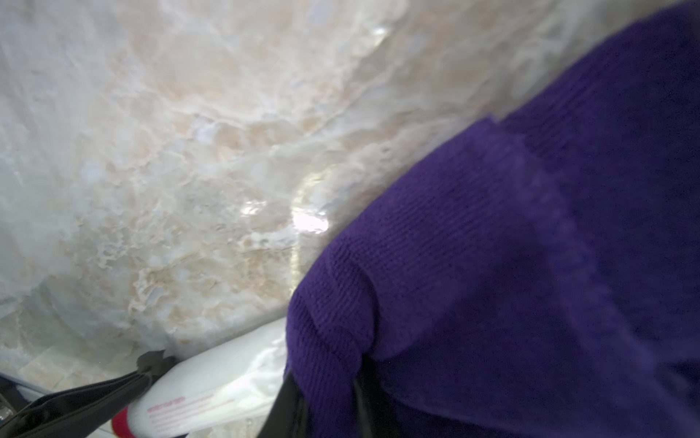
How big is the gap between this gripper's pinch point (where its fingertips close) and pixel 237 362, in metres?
0.048

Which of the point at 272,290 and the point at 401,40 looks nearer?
the point at 401,40

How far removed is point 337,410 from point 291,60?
9.3 centimetres

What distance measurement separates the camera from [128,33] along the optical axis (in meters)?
0.078

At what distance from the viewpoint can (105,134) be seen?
96 millimetres

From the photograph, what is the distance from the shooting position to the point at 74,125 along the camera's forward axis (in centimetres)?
9.8

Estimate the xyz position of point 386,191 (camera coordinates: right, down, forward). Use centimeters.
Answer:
(1.5, -0.8, 7.9)

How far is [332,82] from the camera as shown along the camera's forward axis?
0.234 feet

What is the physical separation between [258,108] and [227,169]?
25mm

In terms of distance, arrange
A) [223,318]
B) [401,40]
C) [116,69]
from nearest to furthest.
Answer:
[401,40], [116,69], [223,318]

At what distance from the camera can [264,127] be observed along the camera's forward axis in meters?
0.081

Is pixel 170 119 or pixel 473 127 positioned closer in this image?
pixel 473 127

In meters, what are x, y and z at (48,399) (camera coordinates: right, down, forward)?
(-0.143, 0.083, 0.120)

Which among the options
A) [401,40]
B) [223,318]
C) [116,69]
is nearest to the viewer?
[401,40]

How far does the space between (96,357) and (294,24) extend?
0.789ft

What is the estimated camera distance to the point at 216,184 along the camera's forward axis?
94 millimetres

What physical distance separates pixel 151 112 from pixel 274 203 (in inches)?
2.08

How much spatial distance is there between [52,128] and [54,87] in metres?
0.018

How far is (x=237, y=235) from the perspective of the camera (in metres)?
0.102

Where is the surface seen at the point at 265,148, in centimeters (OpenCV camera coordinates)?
(-2.5, -2.3, 8.4)

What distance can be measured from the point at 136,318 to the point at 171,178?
9.9 centimetres

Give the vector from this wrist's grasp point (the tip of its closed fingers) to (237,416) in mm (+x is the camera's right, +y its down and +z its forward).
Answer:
(-46, 32, 16)

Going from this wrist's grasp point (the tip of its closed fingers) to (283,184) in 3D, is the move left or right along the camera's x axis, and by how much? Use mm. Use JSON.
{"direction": "left", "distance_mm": 20}

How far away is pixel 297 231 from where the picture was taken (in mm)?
95

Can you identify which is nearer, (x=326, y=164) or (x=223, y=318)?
(x=326, y=164)

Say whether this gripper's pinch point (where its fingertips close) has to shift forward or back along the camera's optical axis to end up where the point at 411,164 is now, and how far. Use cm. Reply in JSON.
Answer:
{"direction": "back", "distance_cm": 2.0}

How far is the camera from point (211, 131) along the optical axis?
0.282 feet
